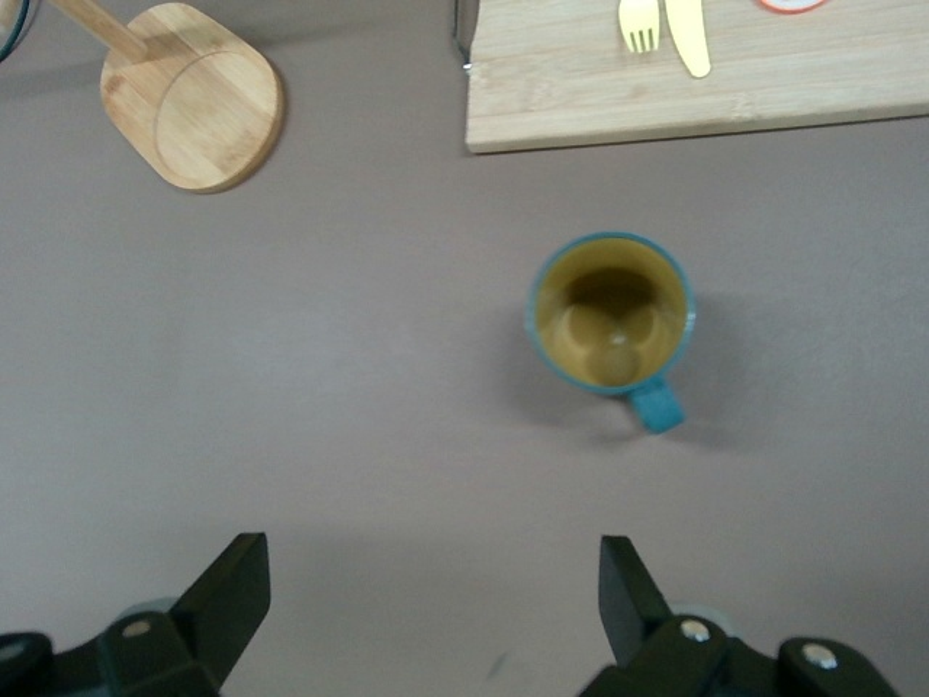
The sideways correction needed to align the end effector with the cup is 10.4 cm right.
The forward distance from the fingertips along the tool axis to the cup is 21.4 cm.
